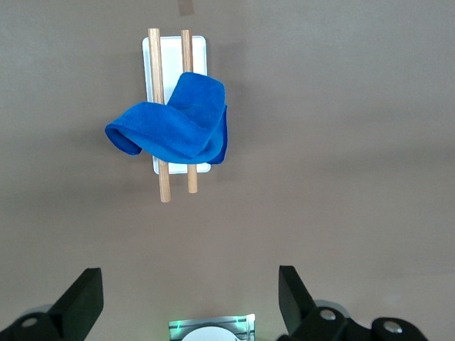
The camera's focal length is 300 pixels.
- What forward advance puts the fingertips level with the blue towel at (183,131)?
A) 423 mm
B) 209 mm
- B
- does the gripper need to shift right to line up with the blue towel at (183,131)
A) No
B) Yes
- A
- On the wrist camera, does the arm need to shift up or down to be pointed dead at the blue towel at (183,131)?
A) down
B) up
- B
